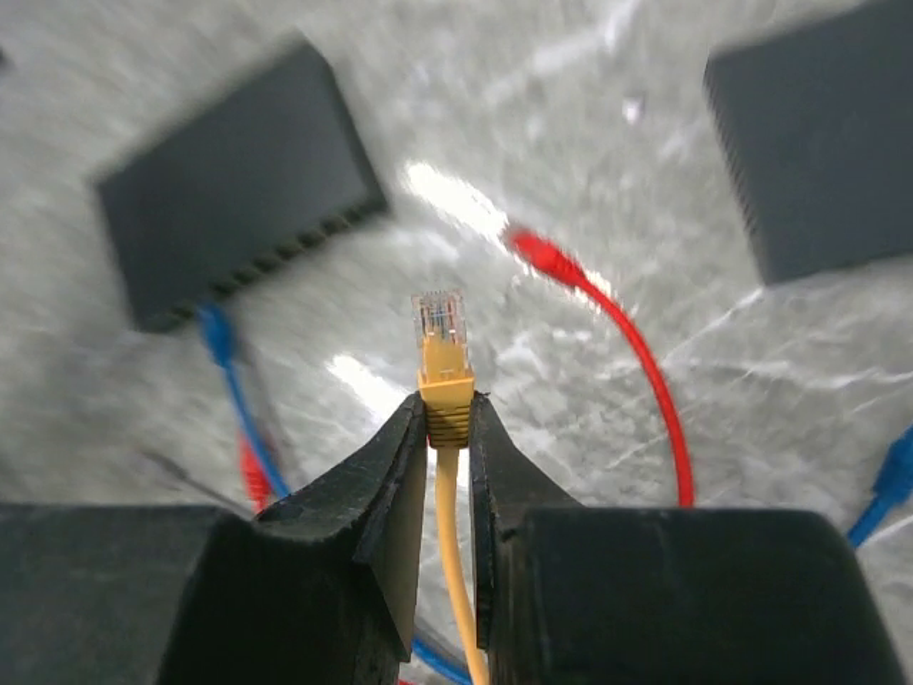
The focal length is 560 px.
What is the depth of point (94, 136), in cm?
36.6
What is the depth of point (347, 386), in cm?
29.7
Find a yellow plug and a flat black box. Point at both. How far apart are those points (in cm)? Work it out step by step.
Yellow plug: at (440, 340), depth ≈ 13.2 cm
Flat black box: at (236, 200), depth ≈ 29.6 cm
Difference in the image plane ≈ 13.8 cm
Depth difference = 29.6 - 13.2 = 16.4 cm
Distance = sqrt(difference in the image plane^2 + depth difference^2) = sqrt(13.8^2 + 16.4^2) = 21.4 cm
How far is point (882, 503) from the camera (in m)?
0.217
